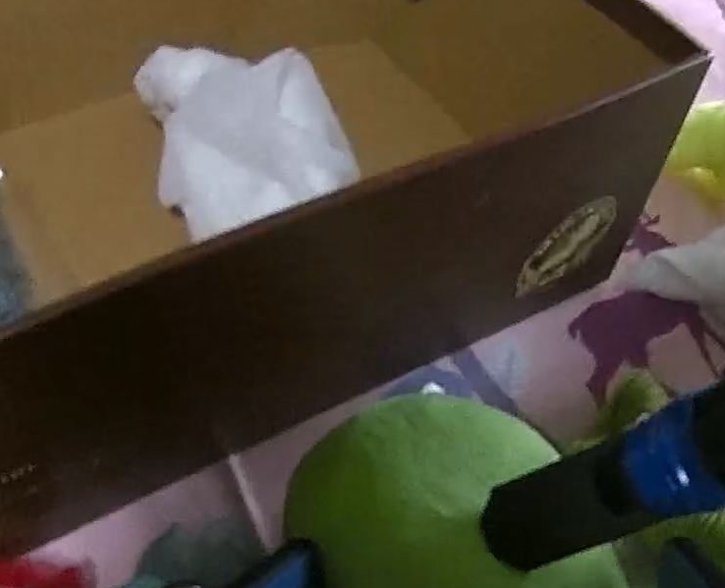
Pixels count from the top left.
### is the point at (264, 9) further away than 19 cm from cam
Yes.

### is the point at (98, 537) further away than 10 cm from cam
Yes.

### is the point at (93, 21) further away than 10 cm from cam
Yes.

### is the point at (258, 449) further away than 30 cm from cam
No.

